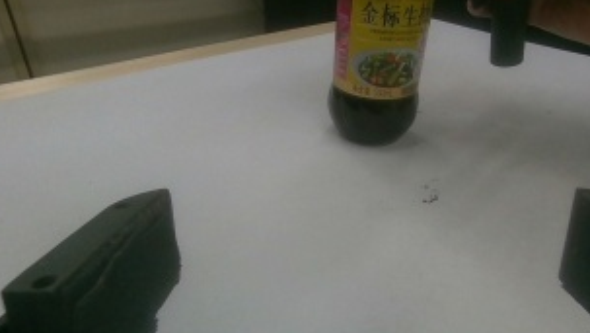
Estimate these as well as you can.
1. What is the depth value of the bottle seen at (378, 63) in cm?
26.1
2. Of the point at (178, 20) and the point at (110, 238), is the latter farther from the camera? Yes or no?
No
3. Depth difference? the point at (559, 45) vs. the point at (454, 302). (Unit: cm)
37.5
4. Which one is deeper in the image, the point at (189, 129) or the point at (516, 277)?
point at (189, 129)
5. Work out how far the point at (476, 259) is from the camera's viewpoint. (Unit: cm)
20.2
6. how far is it the point at (189, 129) to the bottle seen at (378, 63)
(Unit: cm)
14.3
7. Compute the norm of the vector from the point at (559, 45) to the point at (110, 238). (Unit: cm)
64.6
